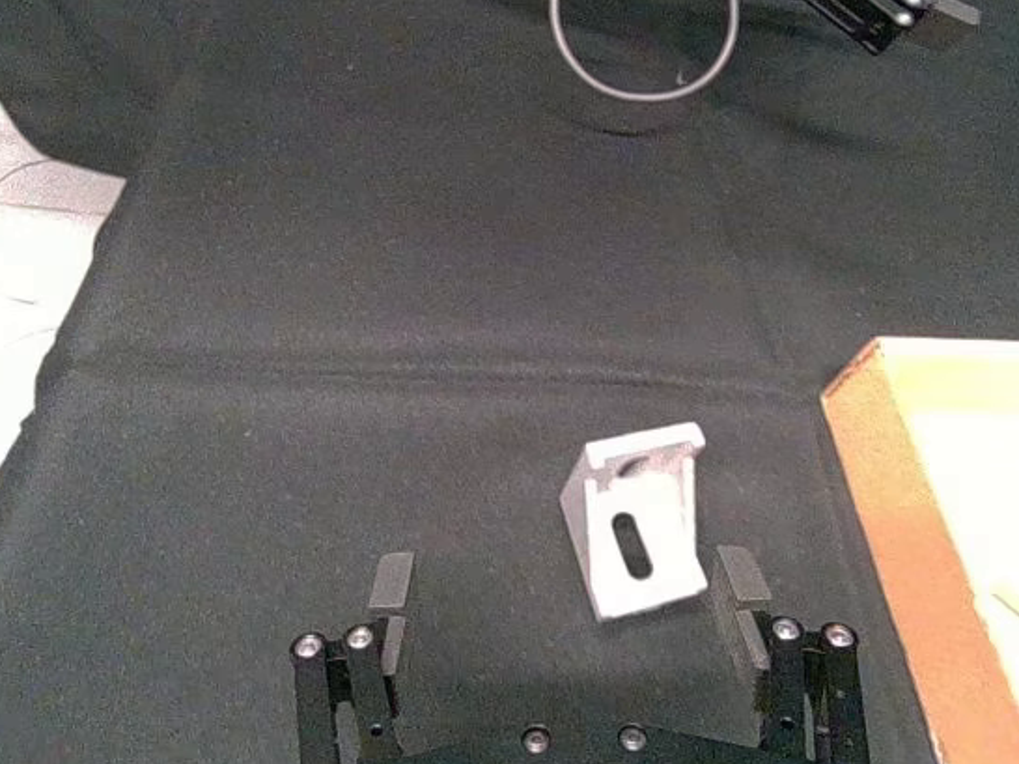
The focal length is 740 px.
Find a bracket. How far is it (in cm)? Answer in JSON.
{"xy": [641, 522], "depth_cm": 22.9}
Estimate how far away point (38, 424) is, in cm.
22.5
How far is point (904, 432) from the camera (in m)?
0.230
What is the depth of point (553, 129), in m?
0.336
